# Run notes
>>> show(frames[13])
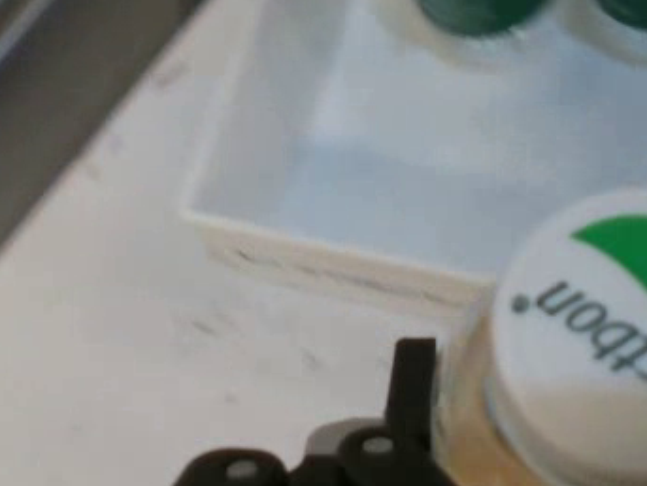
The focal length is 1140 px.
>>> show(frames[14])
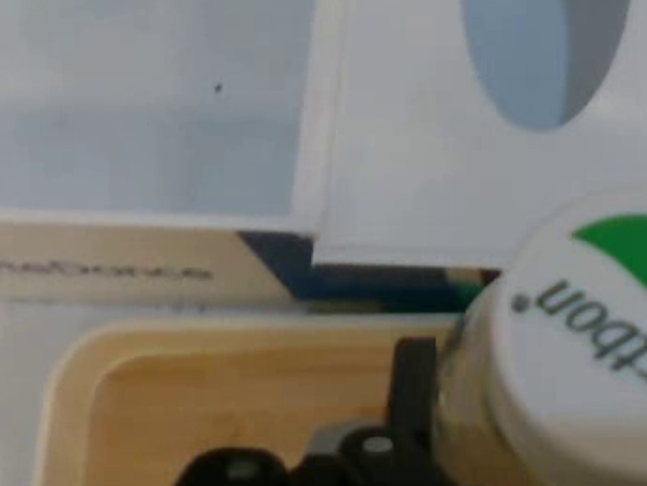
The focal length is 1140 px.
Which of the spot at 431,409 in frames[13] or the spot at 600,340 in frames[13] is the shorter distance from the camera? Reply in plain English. It looks like the spot at 600,340 in frames[13] is nearer.
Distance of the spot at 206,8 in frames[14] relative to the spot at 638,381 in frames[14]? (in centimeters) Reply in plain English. About 26.0cm.
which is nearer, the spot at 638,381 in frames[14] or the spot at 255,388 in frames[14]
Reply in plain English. That would be the spot at 638,381 in frames[14].
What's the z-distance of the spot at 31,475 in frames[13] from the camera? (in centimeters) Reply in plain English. Its depth is about 48.4cm.
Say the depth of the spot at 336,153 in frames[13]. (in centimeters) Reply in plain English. 48.3cm, roughly.
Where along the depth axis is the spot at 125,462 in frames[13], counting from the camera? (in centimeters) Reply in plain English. Looks like 47.2cm.
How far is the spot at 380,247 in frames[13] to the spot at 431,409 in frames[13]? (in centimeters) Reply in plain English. That's roughly 30.4cm.
